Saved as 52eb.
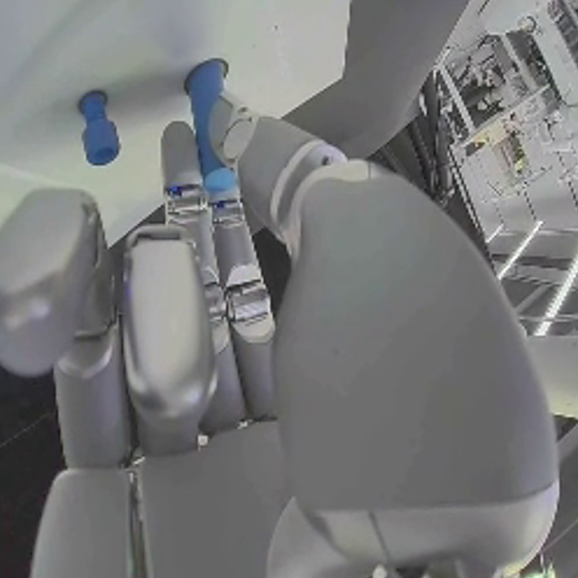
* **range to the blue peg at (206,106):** 0.12 m
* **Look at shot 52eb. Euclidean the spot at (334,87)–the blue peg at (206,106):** 0.15 m
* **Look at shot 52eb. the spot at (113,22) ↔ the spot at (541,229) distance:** 4.86 m
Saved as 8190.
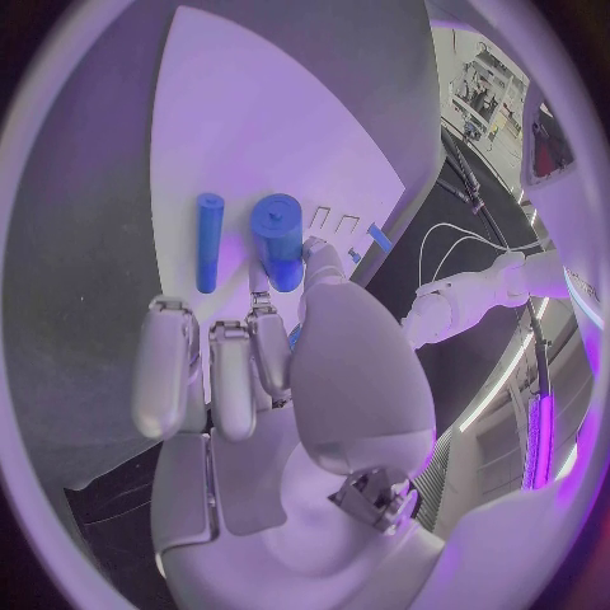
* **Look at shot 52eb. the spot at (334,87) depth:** 0.23 m
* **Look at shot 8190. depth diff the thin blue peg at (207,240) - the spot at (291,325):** -0.25 m
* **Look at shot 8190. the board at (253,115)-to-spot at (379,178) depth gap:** 0.12 m
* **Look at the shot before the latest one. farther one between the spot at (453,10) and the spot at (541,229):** the spot at (541,229)
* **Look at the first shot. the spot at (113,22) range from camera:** 0.07 m
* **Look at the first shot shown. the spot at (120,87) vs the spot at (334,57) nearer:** the spot at (120,87)
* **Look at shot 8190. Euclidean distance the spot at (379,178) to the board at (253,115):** 0.18 m
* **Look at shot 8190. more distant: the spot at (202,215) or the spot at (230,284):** the spot at (230,284)
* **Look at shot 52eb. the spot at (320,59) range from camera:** 0.18 m
